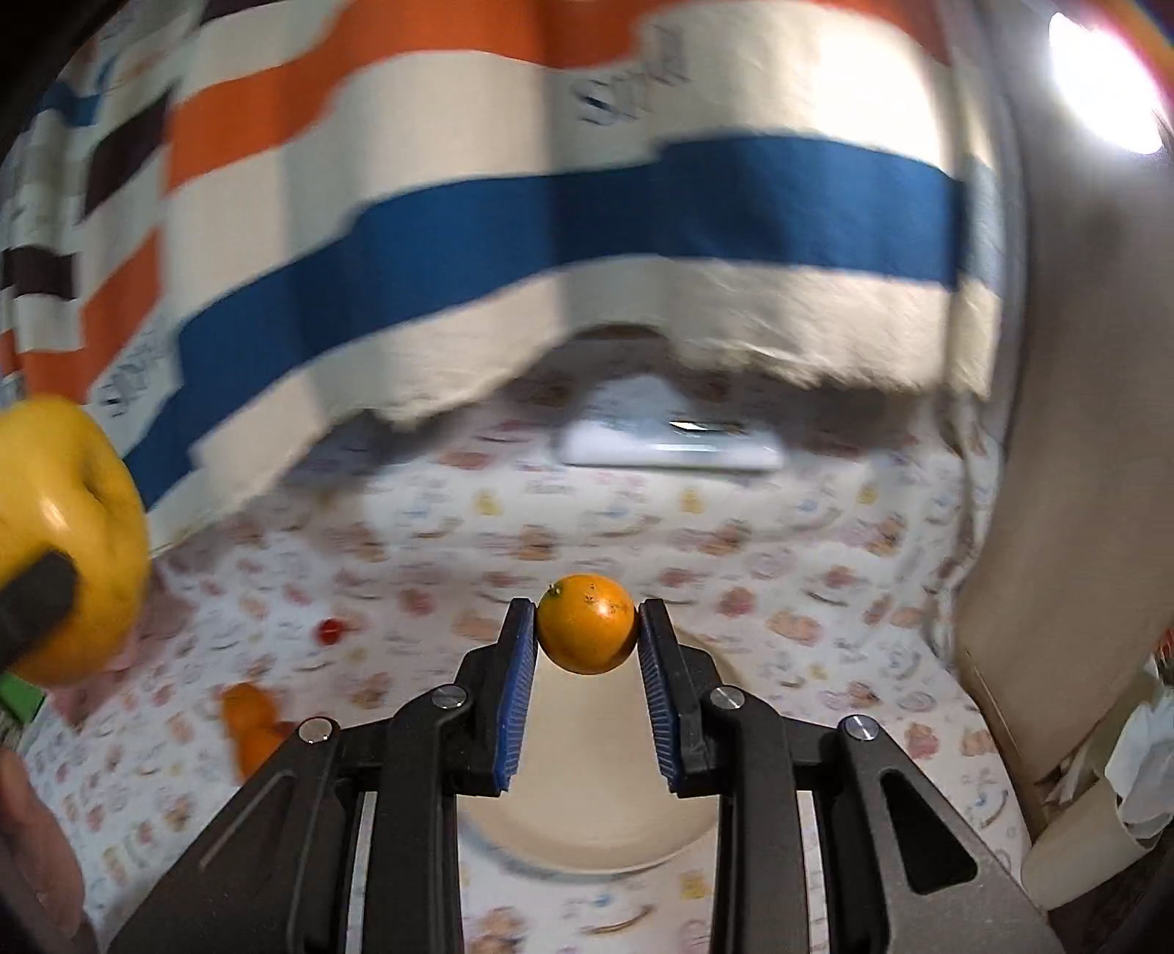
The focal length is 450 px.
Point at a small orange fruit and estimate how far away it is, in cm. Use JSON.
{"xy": [585, 624], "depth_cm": 11.0}
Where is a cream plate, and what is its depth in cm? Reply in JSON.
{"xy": [587, 815], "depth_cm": 21.1}
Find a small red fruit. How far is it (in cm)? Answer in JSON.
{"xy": [331, 630], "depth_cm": 34.3}
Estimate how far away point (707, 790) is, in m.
0.066
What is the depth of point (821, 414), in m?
0.312
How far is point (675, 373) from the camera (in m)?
0.366
